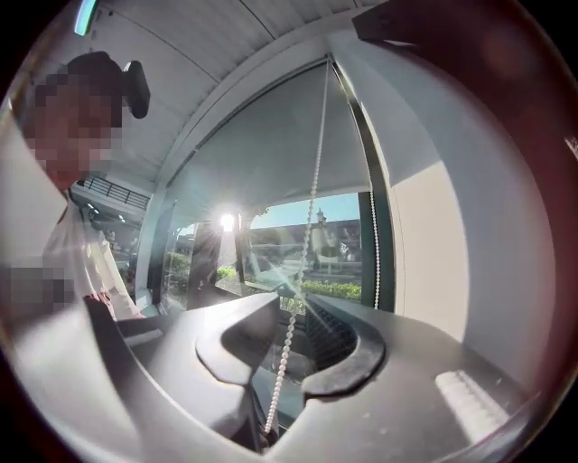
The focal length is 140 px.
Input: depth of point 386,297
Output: 9.5 in
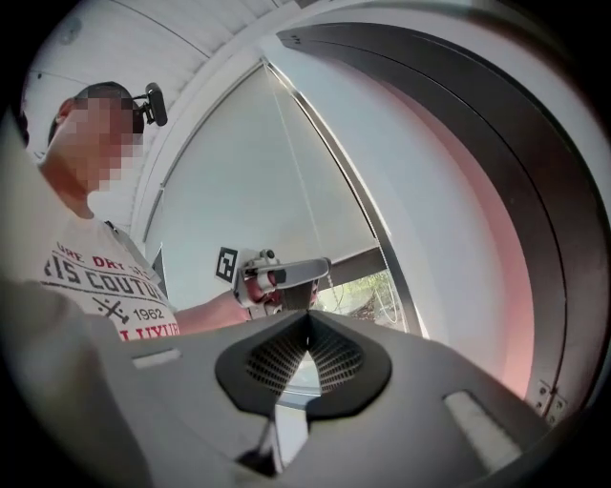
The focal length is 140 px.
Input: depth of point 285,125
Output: 19.9 in
